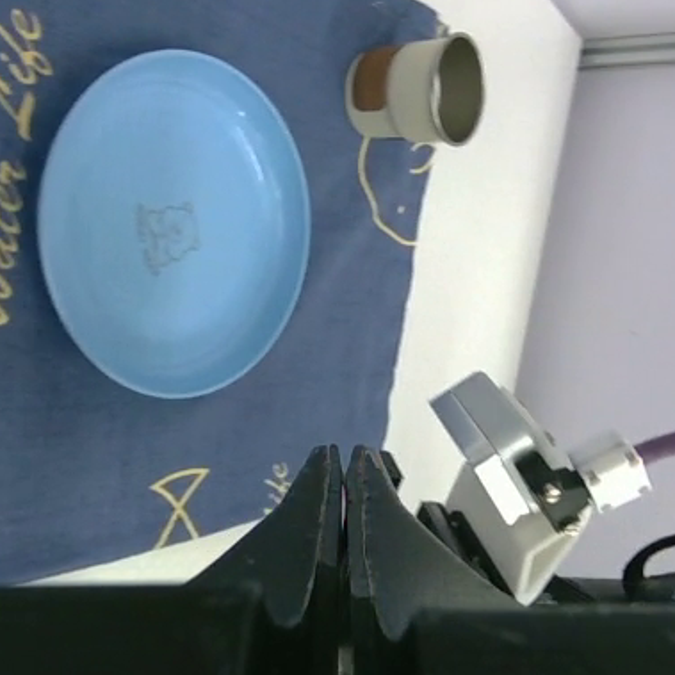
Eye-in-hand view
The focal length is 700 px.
Q: What's the real length of the cup at [419, 89], longest dimension?
1. 5.8 cm 2. 10.5 cm 3. 1.8 cm 4. 3.2 cm
A: 2.
Q: depth of the cup at [419, 89]
1. 86.7 cm 2. 272.0 cm 3. 153.6 cm 4. 49.0 cm
A: 4.
Q: Would the cup at [419, 89] make it through a 10 cm-wide passage?
1. No 2. Yes
A: 2.
